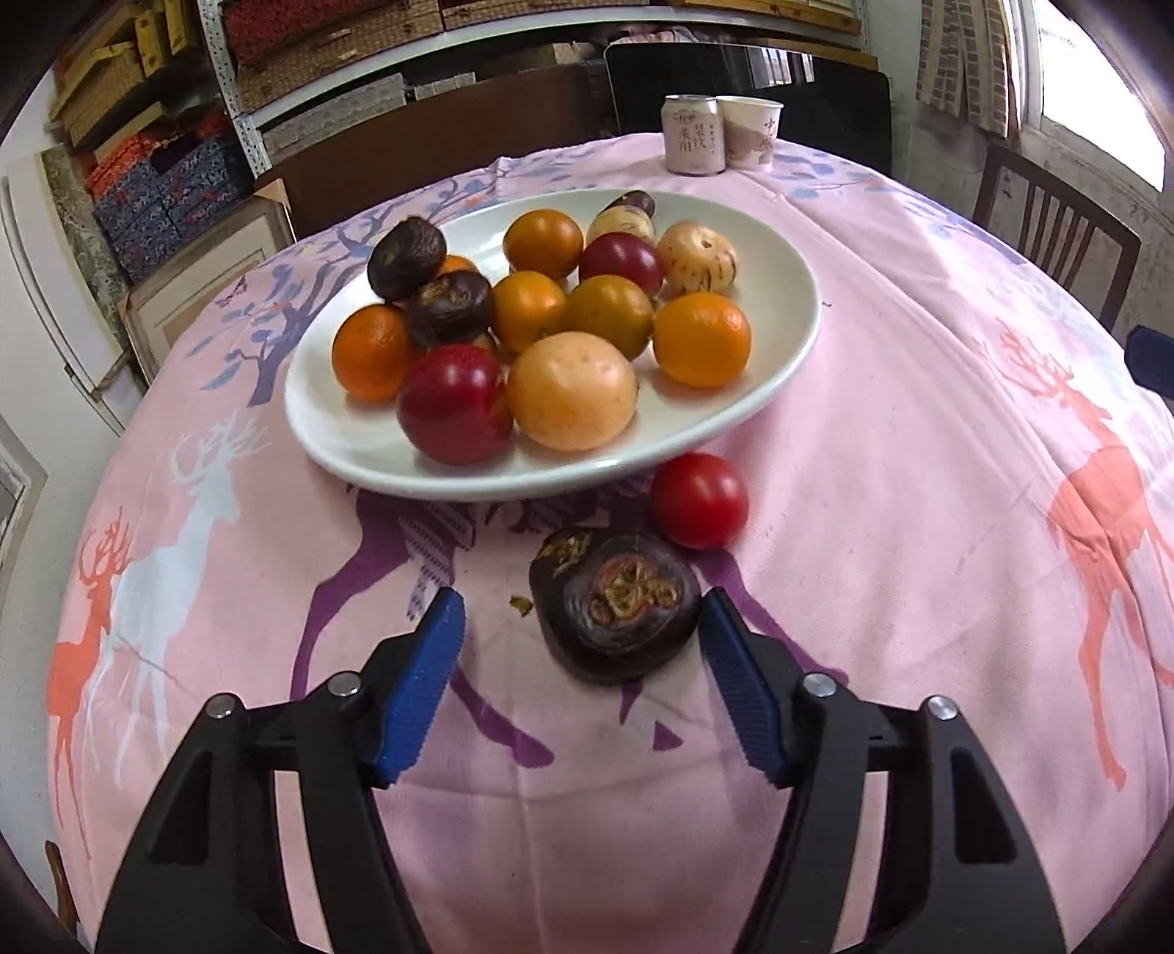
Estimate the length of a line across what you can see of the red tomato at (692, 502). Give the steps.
Real size ~ 2.9 cm
Endpoints: (650, 502), (749, 502)
Apparent size = 749 - 650 = 99 px
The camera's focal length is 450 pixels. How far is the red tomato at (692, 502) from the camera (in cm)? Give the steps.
Distance from the camera = focal length * real size / apparent size = 450 * 2.9 / 99 = 13.2 cm
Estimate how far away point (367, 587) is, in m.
0.145
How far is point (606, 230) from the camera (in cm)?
20.2
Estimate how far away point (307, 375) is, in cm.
18.2
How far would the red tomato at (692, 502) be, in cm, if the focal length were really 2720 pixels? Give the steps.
Distance from the camera = focal length * real size / apparent size = 2720 * 2.9 / 99 = 79.7 cm
